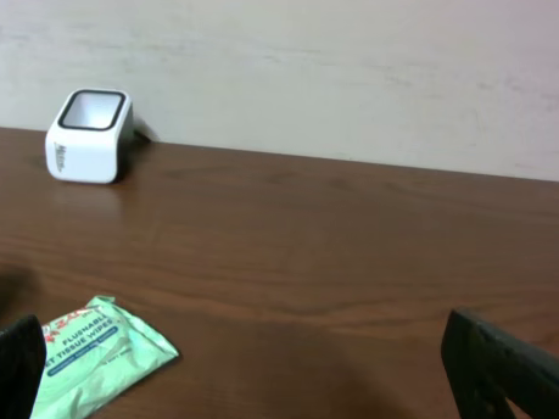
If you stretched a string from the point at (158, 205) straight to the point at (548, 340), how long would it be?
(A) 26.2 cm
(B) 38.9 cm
(B) 38.9 cm
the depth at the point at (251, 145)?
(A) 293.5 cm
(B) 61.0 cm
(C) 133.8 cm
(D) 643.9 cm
(B) 61.0 cm
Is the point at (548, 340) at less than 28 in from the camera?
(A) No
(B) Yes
(B) Yes
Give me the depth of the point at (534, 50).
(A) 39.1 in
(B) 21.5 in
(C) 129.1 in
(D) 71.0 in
(B) 21.5 in
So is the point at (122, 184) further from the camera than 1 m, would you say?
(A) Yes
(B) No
(B) No
